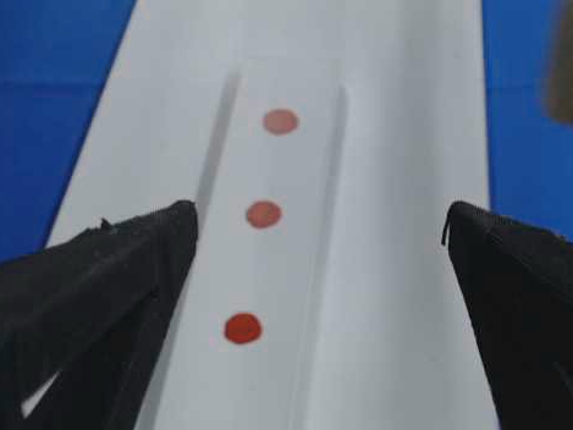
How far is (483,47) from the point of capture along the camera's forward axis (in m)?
0.461

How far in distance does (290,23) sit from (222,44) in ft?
0.145

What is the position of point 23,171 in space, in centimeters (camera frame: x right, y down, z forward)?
(-14.5, -2.4, 43.4)

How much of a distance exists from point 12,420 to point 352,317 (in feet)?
0.901

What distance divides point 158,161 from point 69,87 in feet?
0.294

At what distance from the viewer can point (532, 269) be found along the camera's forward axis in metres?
0.114

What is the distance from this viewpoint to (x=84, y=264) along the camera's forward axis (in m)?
0.119

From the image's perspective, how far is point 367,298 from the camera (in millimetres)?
365

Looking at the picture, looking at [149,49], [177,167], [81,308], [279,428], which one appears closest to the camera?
[81,308]

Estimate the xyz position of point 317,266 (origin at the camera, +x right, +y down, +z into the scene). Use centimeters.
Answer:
(1.4, 2.4, 36.5)

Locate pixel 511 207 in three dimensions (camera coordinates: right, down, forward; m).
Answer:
(0.114, -0.004, 0.391)

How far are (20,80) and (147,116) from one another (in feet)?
0.304

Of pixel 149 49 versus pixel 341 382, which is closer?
pixel 341 382

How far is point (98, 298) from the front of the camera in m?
0.116

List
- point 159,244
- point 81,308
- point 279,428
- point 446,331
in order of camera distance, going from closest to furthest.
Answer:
point 81,308 < point 159,244 < point 279,428 < point 446,331

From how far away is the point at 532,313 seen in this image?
113mm

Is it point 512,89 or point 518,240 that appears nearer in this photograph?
point 518,240

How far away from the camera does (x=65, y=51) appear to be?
49.1cm

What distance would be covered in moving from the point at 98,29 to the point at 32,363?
1.432 feet

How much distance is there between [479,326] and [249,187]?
0.823 ft

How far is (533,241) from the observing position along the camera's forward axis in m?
0.128

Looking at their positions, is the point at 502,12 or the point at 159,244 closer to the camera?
the point at 159,244

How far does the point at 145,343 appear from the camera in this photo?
5.51 inches
